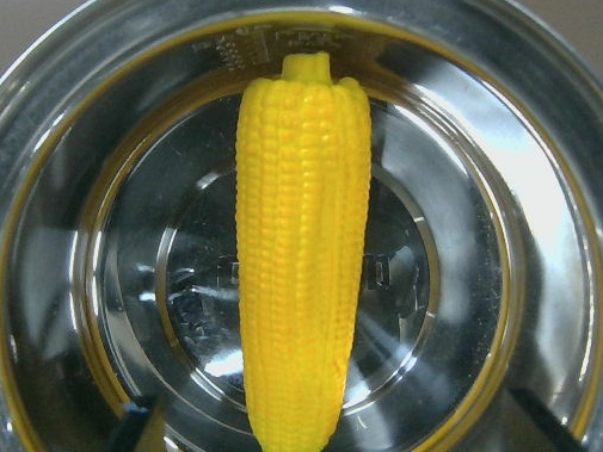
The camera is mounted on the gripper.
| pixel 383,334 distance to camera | 28 centimetres. |
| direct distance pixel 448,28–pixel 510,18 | 2 centimetres. |
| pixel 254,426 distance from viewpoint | 26 centimetres. |
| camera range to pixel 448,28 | 17 centimetres. |
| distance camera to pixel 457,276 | 26 centimetres. |
